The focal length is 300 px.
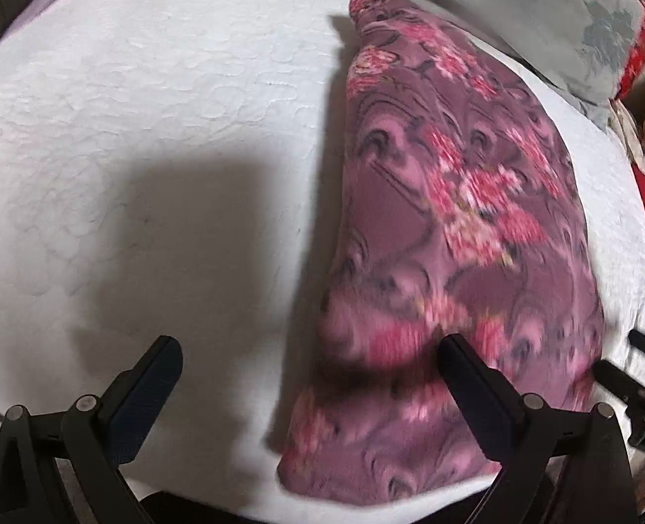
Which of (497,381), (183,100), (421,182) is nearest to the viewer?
(497,381)

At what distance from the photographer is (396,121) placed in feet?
0.380

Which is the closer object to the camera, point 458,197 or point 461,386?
point 461,386

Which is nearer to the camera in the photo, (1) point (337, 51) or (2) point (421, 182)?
(2) point (421, 182)

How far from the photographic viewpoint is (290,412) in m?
0.123

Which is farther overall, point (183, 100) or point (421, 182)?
point (183, 100)

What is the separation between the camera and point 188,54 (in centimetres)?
16.4

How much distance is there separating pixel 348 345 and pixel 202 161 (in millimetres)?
115

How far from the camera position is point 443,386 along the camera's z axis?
96 millimetres

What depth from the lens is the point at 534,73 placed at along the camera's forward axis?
0.770ft

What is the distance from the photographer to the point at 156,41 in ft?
0.546

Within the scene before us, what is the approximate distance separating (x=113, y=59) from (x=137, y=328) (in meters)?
0.207

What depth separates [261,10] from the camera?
0.631 ft

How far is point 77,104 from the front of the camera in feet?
0.454

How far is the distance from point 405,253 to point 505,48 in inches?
11.76

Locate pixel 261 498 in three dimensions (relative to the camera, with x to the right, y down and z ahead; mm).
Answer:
(-29, 117, 114)

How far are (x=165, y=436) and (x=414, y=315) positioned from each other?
0.120 metres

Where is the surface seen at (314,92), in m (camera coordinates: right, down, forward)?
(-0.004, -0.107, 0.171)

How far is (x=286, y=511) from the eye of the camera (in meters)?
0.114

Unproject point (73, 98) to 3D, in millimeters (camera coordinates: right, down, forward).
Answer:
(-179, -117, 139)

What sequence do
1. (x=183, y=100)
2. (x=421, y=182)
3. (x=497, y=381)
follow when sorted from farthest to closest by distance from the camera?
(x=183, y=100) → (x=421, y=182) → (x=497, y=381)

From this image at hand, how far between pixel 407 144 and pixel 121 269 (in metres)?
0.139

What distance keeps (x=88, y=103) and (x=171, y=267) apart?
145mm
